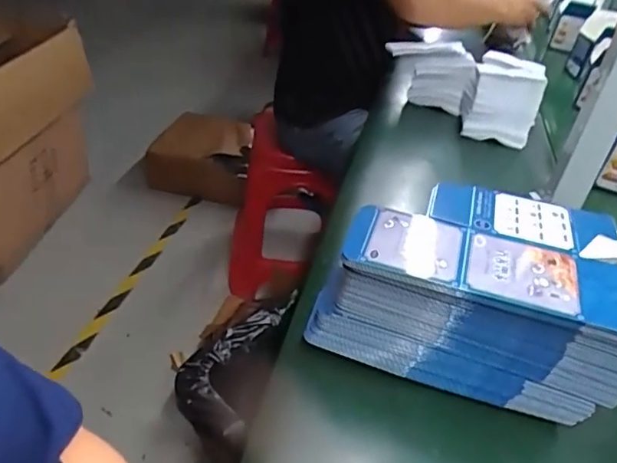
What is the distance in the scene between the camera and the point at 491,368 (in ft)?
1.493

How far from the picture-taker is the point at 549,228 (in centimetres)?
47.5

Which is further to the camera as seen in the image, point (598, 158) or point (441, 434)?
point (598, 158)

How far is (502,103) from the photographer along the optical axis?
828 millimetres

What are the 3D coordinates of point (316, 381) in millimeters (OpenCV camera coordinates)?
(7, 133, 475)

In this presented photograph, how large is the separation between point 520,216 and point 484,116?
404 millimetres

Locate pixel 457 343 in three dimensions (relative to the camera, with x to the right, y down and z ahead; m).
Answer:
(0.126, 0.095, 0.454)

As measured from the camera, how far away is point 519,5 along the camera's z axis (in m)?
0.955

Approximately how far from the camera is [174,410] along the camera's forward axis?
122.3 cm

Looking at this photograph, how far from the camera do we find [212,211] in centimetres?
175.7

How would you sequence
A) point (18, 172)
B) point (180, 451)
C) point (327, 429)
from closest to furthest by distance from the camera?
point (327, 429), point (180, 451), point (18, 172)

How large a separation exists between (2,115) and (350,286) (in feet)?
3.908

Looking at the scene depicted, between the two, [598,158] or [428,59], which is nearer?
[598,158]

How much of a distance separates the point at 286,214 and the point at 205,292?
459 millimetres

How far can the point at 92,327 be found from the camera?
54.99 inches

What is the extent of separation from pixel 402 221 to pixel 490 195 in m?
0.099

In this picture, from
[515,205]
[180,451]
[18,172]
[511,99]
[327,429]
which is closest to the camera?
[327,429]

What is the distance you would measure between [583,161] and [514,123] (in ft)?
0.620

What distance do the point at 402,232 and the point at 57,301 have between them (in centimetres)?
123.1

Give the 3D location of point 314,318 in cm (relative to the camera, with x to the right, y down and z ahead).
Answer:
(0.6, 8.0, 49.3)

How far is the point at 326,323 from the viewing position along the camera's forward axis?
18.96 inches

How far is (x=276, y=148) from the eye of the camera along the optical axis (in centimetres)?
126.0

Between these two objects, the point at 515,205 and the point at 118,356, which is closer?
the point at 515,205
